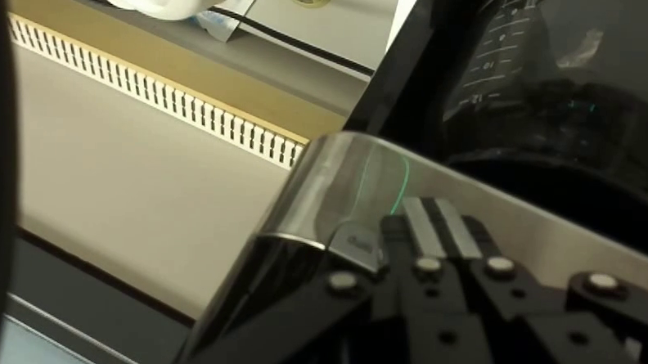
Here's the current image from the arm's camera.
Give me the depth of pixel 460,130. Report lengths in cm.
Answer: About 26.6 cm from the camera.
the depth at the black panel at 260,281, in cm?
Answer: Around 18.2 cm.
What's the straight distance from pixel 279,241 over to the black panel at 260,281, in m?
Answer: Close to 0.014 m.
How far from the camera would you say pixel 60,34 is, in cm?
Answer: Somewhere near 67.5 cm.
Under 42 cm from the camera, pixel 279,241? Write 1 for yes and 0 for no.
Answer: 1
